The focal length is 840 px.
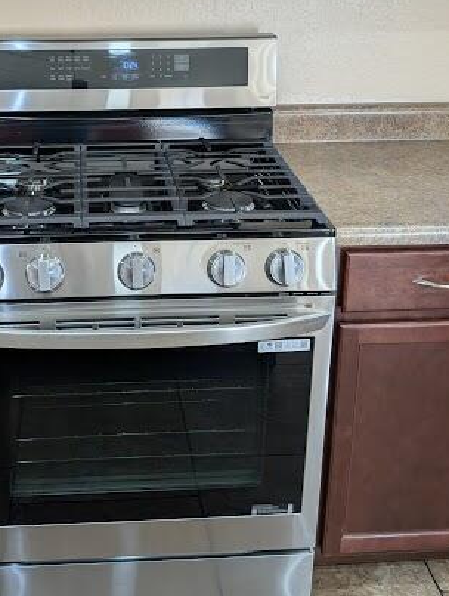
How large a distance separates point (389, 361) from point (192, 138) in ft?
2.43

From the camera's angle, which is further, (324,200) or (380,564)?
(380,564)

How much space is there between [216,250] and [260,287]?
12 cm

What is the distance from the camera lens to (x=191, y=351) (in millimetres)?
1675

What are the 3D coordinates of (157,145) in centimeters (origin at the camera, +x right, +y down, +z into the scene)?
(-17, -38, 210)

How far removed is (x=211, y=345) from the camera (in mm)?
1662

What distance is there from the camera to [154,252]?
160 centimetres

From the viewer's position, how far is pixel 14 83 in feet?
6.58

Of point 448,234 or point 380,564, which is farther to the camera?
point 380,564

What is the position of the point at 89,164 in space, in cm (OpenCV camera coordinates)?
(-32, -31, 194)

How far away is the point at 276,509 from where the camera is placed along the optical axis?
189 centimetres

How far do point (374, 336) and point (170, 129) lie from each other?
0.74 meters

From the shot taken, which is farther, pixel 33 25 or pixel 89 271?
pixel 33 25

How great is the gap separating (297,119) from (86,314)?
0.88 metres

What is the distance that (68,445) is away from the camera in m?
1.76

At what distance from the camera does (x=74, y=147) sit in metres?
2.06

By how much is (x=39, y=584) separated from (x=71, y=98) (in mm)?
1119

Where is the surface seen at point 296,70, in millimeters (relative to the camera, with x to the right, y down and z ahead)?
(190, -598, 2187)

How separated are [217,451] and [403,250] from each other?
22.3 inches

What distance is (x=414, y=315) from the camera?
181 centimetres

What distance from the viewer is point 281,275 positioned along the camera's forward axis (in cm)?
165
